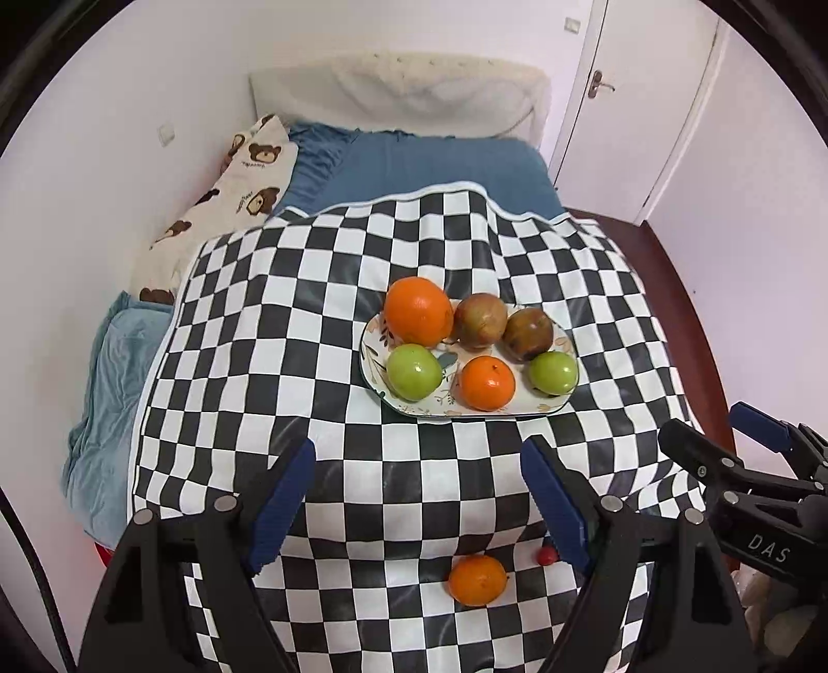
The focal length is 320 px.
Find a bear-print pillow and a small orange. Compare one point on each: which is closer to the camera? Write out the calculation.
Bear-print pillow: pixel (233, 196), depth ≈ 96.4 cm
Small orange: pixel (487, 383), depth ≈ 32.1 cm
Compare the depths: 32.1 < 96.4
Answer: small orange
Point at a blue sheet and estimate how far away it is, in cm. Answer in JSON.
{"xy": [440, 165], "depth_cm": 117.0}
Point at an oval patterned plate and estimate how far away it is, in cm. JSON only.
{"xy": [372, 357], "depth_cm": 36.1}
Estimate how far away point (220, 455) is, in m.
0.27
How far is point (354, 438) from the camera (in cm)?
31.1
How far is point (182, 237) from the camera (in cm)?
79.7
